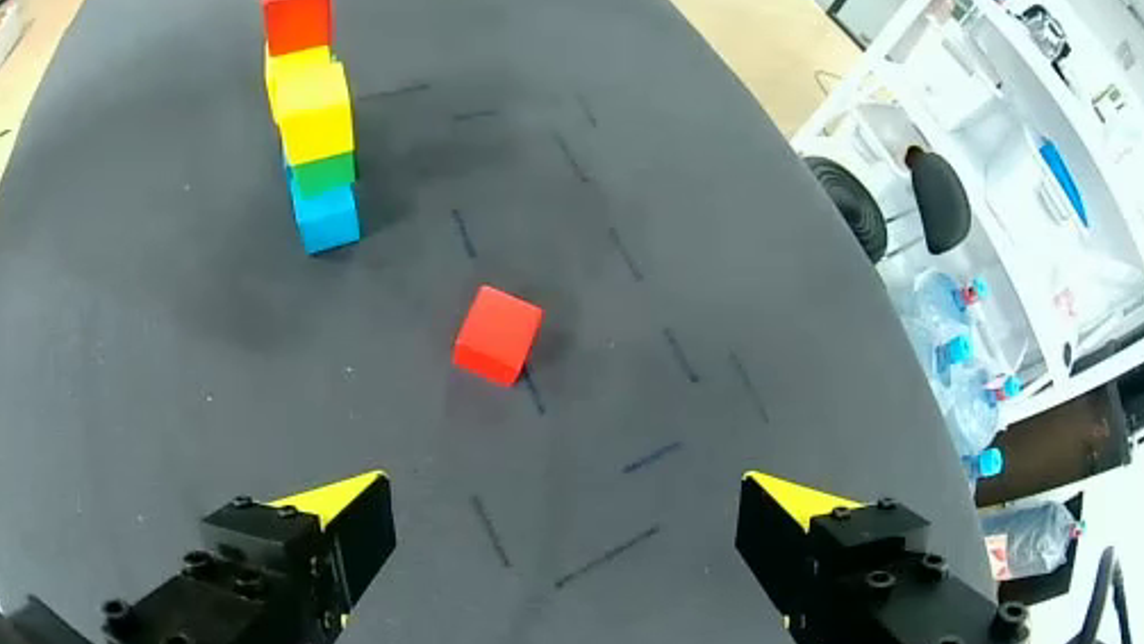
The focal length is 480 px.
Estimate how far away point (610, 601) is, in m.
0.194
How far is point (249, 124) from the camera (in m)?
0.239
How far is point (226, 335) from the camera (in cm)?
19.0
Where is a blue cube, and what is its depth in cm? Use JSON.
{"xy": [328, 224], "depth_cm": 20.8}
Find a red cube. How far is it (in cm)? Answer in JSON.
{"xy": [494, 340], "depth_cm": 20.2}
